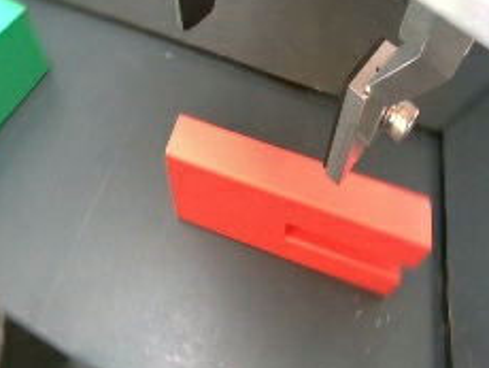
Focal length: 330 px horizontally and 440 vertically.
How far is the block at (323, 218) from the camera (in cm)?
17.9
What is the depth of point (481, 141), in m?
0.249
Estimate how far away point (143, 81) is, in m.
0.299
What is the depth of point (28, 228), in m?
0.233
